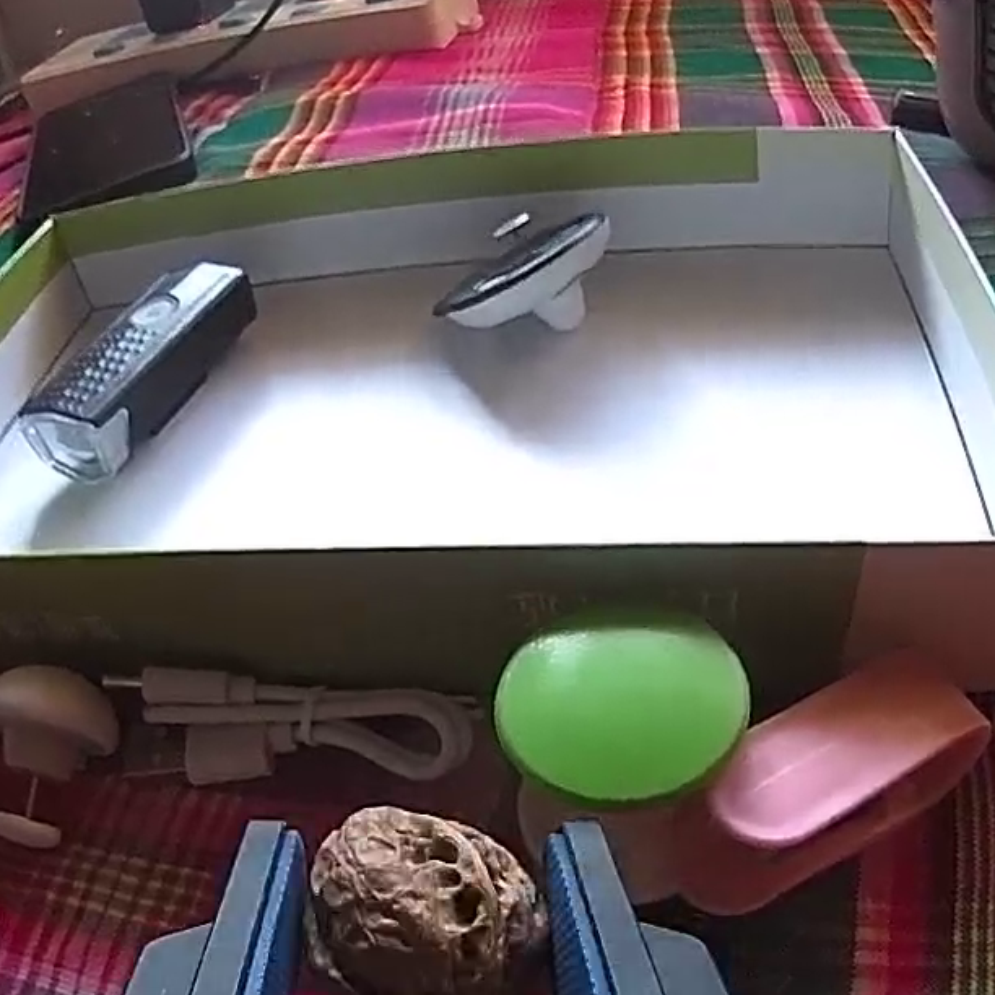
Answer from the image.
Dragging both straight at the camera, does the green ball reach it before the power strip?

yes

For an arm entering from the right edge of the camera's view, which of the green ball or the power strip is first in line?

the green ball

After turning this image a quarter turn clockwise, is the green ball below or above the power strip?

below

